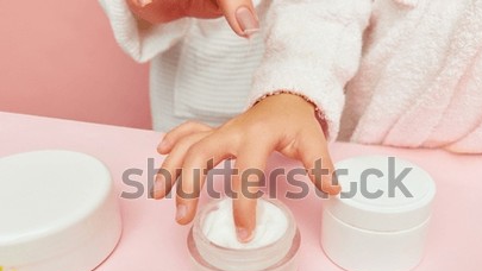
Query: Tell me how far into the scene the beaded bracelet sits, measured from the camera. Use meters. Digits only.
Result: 0.584
Query: Tell me how far into the scene the cosmetic jar base at (244,269) sits, measured from the camera. Use meters. Digits only.
Result: 0.480
Query: Tell me how far into the scene the white cosmetic jar at (377,215) sits, measured from the camera. Use meters. Digits only.
Result: 0.498
Query: Tell me how far into the scene the surface at (355,220) sits, measured from the camera. Use meters. Digits only.
Result: 0.505
Query: Tell me how far into the scene the surface at (401,121) sits, measured from the camera. Use meters. Digits only.
Result: 0.641
